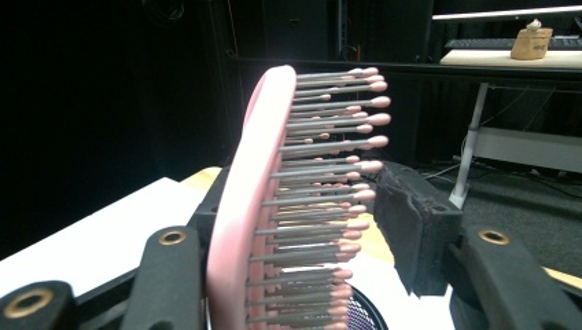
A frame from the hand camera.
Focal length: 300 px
Given the point at [431, 91] and the point at [146, 29], return the one closer to the camera. Use a full sentence.

Looking at the point at [431, 91] and the point at [146, 29], the camera sits closer to the point at [146, 29].

Less than 0.8m from the camera: is that where the point at [161, 125] is? Yes or no?

no

What's the camera's distance to the point at [536, 96]? A rough figure will do. Use a full sentence.

The distance between the camera and the point at [536, 96] comes out to 1.3m.

Is the separation between the point at [195, 117] and the camera under 2m? Yes or no?

yes

Please tell me the depth of the point at [571, 178] as seen from the camera. A rough figure will do. Use a full sentence.

The distance from the camera to the point at [571, 178] is 1.6m.

Depth of the point at [571, 195] from the viewer? A rough figure will do. Use a full sentence.

The distance between the camera and the point at [571, 195] comes out to 1.5m.

